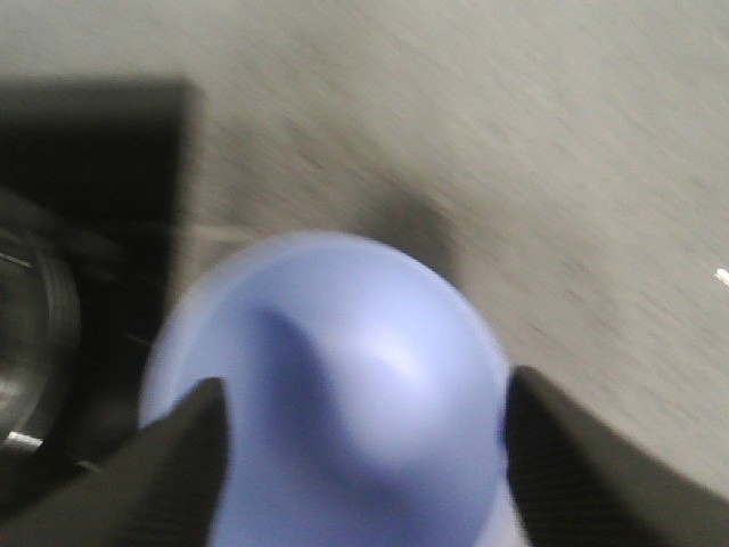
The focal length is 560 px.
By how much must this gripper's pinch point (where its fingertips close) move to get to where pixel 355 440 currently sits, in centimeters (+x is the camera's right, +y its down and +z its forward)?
(-0.7, 5.8, 16.3)

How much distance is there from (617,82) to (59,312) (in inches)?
13.49

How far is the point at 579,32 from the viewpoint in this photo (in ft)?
1.077

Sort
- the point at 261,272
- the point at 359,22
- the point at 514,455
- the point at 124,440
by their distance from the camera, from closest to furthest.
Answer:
the point at 514,455 → the point at 261,272 → the point at 124,440 → the point at 359,22

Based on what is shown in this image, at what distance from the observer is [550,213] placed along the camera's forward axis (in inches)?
11.93

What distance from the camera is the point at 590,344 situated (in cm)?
28.2

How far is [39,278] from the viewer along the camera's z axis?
0.326 m

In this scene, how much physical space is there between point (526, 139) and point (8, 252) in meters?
0.305

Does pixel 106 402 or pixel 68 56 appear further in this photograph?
pixel 68 56

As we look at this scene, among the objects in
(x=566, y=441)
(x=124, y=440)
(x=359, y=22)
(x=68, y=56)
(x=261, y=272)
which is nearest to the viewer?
(x=566, y=441)

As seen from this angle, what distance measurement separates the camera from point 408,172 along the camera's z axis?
32.2 centimetres

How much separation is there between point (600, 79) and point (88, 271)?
12.54 inches

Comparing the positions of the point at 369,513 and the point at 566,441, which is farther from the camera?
the point at 369,513

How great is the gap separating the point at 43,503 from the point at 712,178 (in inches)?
12.74

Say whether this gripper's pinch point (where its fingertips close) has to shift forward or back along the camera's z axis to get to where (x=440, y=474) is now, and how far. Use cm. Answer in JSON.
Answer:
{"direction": "forward", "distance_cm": 13.0}

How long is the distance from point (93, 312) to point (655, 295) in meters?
0.308

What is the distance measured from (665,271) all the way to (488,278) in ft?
0.289

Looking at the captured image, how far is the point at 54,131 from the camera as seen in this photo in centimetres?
36.6

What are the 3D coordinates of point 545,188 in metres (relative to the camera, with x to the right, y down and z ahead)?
(0.097, -0.040, 0.307)

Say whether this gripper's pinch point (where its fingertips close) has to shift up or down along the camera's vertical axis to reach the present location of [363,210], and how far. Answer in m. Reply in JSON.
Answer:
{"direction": "up", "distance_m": 0.061}

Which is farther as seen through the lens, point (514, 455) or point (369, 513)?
point (369, 513)

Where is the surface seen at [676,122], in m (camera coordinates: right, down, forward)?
(0.167, -0.076, 0.306)

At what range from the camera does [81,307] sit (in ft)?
1.080

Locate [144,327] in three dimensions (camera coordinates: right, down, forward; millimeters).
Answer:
(-128, 38, 320)

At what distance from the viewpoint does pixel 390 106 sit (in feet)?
1.101

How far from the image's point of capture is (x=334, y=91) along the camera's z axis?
0.344 m

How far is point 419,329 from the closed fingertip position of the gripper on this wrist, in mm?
150
